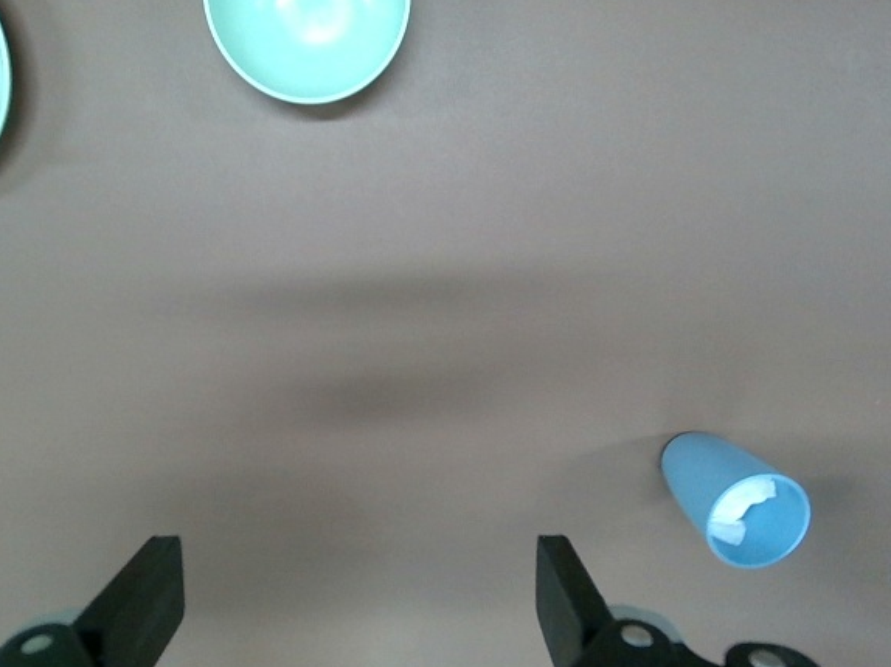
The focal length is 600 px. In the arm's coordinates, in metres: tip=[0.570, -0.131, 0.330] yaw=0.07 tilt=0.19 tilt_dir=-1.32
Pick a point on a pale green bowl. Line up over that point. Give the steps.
Pale green bowl: at (306, 16)
Spot straight below the gripper: (371, 285)
Error right in the image ~ -0.040 m
Error up in the image ~ 0.200 m
Image right, in the arm's axes = (cos(yaw), sin(yaw)) = (cos(0.07), sin(0.07)) = (0.998, 0.070)
Image up, in the arm's axes = (-sin(yaw), cos(yaw)) = (-0.070, 0.998)
Move = error right * image right + error up * image up = -0.040 * (0.998, 0.070) + 0.200 * (-0.070, 0.998) = (-0.054, 0.197) m
Goal = tip + move = (0.570, -0.131) + (-0.054, 0.197) = (0.516, 0.066) m
Distance to move = sqrt((-0.054)**2 + 0.197**2) = 0.204 m
Lined up already (within 0.02 m)? 0.204 >= 0.02, so no
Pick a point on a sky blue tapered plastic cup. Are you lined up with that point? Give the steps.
Sky blue tapered plastic cup: at (710, 473)
Spot straight below the gripper: (371, 285)
Error right in the image ~ 0.264 m
Error up in the image ~ -0.144 m
Image right, in the arm's axes = (cos(yaw), sin(yaw)) = (cos(0.07), sin(0.07)) = (0.998, 0.070)
Image up, in the arm's axes = (-sin(yaw), cos(yaw)) = (-0.070, 0.998)
Move = error right * image right + error up * image up = 0.264 * (0.998, 0.070) + (-0.144) * (-0.070, 0.998) = (0.274, -0.125) m
Goal = tip + move = (0.570, -0.131) + (0.274, -0.125) = (0.844, -0.256) m
Distance to move = sqrt(0.274**2 + (-0.125)**2) = 0.301 m
Lined up (within 0.02 m)? 0.301 >= 0.02, so no
